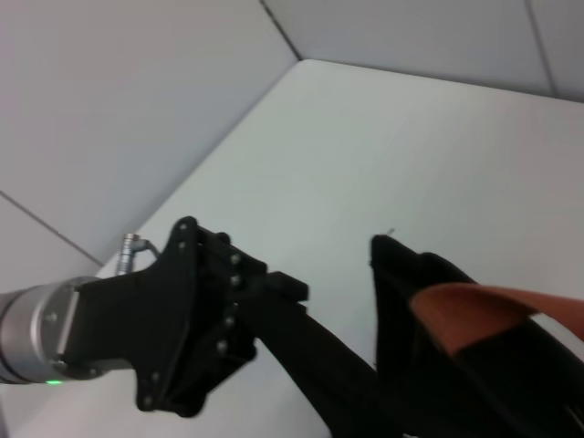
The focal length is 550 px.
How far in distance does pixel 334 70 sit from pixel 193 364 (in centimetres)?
54.3

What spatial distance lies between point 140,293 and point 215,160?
48.0cm

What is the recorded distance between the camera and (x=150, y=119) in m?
0.740

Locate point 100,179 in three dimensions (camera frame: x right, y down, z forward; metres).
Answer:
(-0.260, -0.054, 0.732)

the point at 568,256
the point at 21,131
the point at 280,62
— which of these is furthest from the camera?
the point at 280,62

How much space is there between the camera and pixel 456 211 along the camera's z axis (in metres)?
0.467

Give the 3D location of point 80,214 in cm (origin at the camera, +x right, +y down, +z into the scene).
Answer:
(-28.7, -0.7, 73.6)

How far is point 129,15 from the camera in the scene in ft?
2.231

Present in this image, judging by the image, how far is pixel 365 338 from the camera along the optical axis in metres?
0.438

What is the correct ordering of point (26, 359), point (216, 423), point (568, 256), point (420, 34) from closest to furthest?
1. point (26, 359)
2. point (568, 256)
3. point (216, 423)
4. point (420, 34)

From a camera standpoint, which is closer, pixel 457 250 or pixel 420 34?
pixel 457 250

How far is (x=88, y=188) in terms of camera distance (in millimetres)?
727

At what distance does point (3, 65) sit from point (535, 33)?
0.549m

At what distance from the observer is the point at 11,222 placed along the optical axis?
691 mm

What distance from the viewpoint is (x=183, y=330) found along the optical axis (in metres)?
0.244

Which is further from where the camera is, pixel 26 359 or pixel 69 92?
pixel 69 92

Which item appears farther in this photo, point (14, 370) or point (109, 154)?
point (109, 154)

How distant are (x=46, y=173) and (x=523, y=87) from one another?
0.552 m

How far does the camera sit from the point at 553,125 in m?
0.467

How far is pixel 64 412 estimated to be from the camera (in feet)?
1.922

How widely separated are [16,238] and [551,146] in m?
0.619

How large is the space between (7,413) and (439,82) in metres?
0.607

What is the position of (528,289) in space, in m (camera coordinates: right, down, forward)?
(0.162, 0.049, 0.391)
